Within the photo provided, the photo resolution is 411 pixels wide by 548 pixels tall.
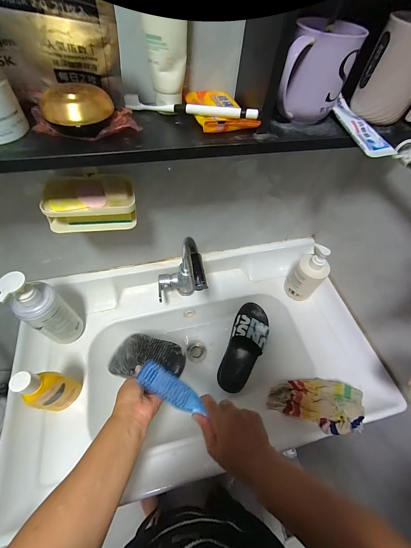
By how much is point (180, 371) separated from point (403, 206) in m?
0.533

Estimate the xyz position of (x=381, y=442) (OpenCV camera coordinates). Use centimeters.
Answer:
(47.5, 45.5, 64.9)

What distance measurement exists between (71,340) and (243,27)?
656 mm

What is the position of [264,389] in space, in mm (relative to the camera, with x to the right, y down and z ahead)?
(163, 318, 661)

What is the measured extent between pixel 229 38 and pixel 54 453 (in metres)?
0.765

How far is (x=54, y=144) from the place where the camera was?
0.930 ft

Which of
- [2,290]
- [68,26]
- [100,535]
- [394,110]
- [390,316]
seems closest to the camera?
[68,26]

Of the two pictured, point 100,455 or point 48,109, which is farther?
point 100,455

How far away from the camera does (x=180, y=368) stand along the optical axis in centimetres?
43.2

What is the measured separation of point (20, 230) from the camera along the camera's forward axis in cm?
51.3

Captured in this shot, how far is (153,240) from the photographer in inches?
23.58

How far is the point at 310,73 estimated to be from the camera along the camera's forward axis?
0.965 feet

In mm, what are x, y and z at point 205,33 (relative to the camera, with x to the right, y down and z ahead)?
(1, -306, 306)

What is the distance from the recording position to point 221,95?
13.56 inches

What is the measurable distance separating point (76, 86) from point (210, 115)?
0.159 meters

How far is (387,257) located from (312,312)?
0.786ft

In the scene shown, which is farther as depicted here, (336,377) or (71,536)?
(336,377)

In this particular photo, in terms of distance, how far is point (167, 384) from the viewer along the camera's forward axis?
0.403m

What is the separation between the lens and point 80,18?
0.244 metres

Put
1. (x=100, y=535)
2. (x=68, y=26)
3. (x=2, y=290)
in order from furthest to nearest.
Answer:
(x=2, y=290), (x=100, y=535), (x=68, y=26)

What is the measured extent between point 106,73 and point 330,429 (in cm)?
69.6

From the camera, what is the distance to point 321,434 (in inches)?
19.44

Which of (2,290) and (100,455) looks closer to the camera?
(100,455)
